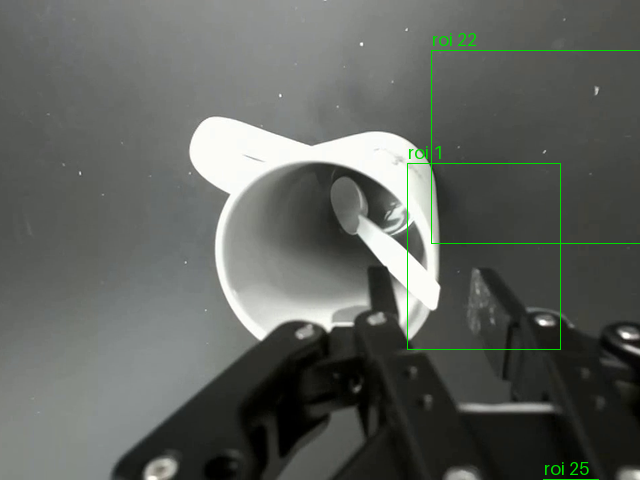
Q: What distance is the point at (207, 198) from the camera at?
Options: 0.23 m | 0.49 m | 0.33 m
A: 0.33 m
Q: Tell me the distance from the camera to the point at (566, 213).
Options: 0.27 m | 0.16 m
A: 0.27 m
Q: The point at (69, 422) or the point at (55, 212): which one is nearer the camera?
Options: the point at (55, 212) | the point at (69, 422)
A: the point at (55, 212)
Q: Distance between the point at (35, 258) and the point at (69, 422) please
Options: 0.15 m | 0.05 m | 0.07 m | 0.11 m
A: 0.15 m
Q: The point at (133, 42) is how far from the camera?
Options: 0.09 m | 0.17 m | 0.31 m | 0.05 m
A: 0.31 m
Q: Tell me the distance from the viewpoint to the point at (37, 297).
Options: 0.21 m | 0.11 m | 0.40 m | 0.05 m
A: 0.40 m
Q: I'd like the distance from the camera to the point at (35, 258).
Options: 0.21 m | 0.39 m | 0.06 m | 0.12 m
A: 0.39 m
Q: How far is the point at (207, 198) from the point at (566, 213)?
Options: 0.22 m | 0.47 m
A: 0.22 m
